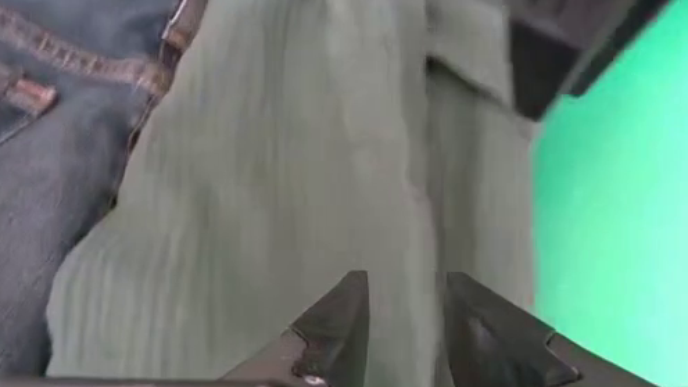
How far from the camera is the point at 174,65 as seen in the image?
21.6 cm

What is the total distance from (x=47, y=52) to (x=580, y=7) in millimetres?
212

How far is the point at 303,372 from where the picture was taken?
5.9 centimetres

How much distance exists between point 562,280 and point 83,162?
21.4 cm

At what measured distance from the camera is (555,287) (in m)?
0.202

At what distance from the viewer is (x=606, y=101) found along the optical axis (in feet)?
0.819

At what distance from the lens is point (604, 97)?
251mm

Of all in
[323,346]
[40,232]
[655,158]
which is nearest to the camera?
[323,346]

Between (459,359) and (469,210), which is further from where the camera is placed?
(469,210)

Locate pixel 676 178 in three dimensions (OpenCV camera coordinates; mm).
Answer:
(172, -8, 228)

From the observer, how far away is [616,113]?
0.247 meters

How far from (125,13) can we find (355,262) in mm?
161

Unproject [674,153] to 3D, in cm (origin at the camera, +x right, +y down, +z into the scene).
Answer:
(17.5, -2.1, 23.4)

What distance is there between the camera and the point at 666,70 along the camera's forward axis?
0.854ft

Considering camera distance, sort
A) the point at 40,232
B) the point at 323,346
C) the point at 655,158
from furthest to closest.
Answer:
the point at 655,158 > the point at 40,232 > the point at 323,346

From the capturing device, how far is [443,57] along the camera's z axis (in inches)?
8.17

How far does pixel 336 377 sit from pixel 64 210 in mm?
157

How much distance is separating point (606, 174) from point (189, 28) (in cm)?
22.4

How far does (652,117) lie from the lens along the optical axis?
0.245 metres

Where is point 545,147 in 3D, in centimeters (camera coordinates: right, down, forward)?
(10.7, -2.4, 23.6)

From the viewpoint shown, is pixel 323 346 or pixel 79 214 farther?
pixel 79 214
